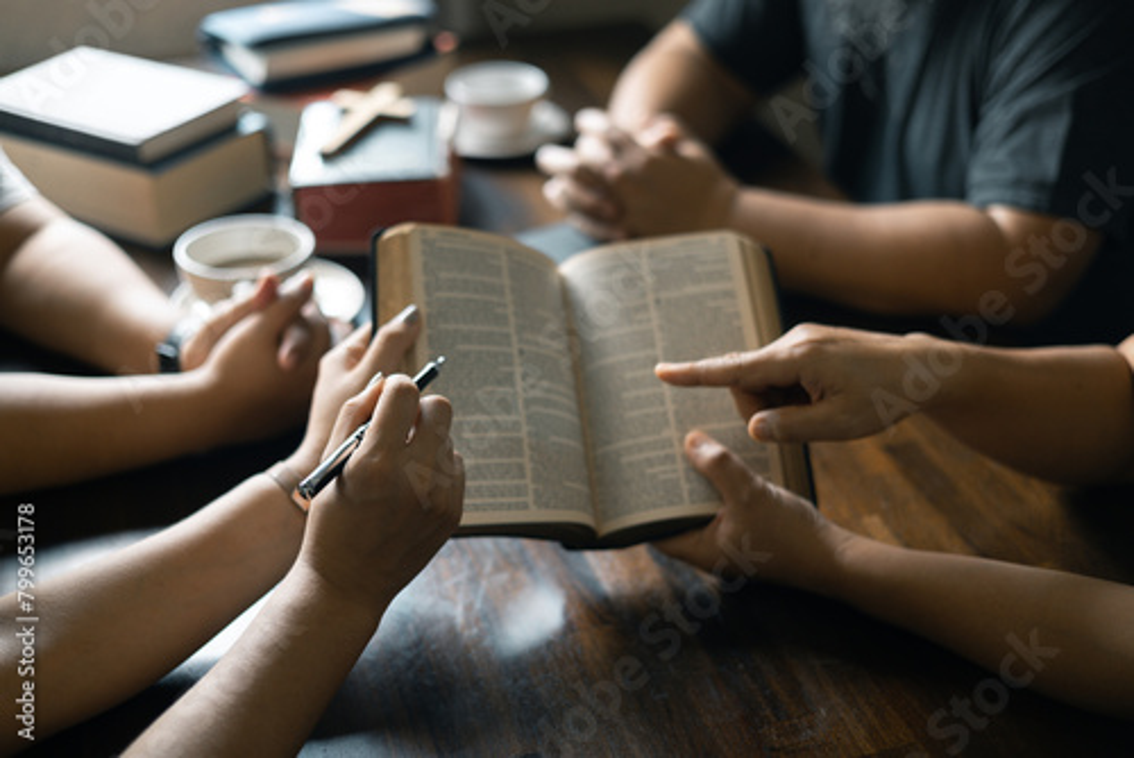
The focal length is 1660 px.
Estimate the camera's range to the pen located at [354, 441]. 887 millimetres
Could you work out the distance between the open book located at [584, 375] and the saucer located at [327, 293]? 259 millimetres
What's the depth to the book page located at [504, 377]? 988 millimetres
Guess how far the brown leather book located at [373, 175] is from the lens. 1247 millimetres
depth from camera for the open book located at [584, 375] 1032 millimetres
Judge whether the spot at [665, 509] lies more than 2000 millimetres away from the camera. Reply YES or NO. NO
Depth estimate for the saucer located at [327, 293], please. 1204 millimetres
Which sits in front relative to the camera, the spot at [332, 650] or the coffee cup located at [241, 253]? The spot at [332, 650]
